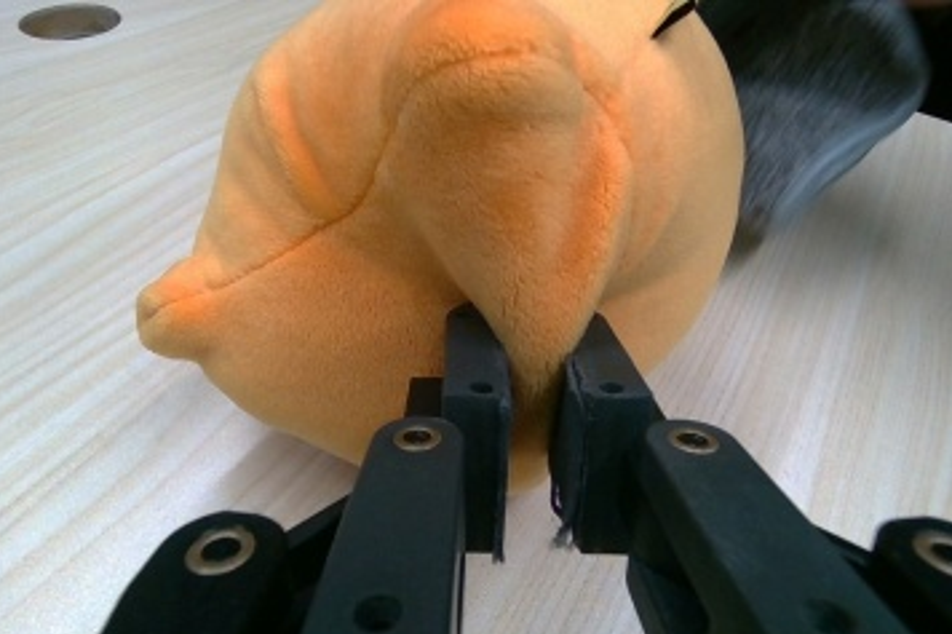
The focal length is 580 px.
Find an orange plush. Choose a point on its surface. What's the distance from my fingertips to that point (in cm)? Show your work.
Where the fingertips would meet: at (520, 359), depth ≈ 11.4 cm
Orange plush: at (485, 148), depth ≈ 7.9 cm
Forward = object depth − fingertip depth = 7.9 − 11.4 = -3.5 cm
Right of the fingertips ≈ -0.8 cm
Down from the fingertips ≈ -3.1 cm
Total distance = √(forward² + right² + down²) = √((-3.5)² + (-0.8)² + (-3.1)²) = 4.7 cm
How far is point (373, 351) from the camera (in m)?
0.10
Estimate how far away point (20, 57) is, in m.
0.29
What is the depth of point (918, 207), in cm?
26.6
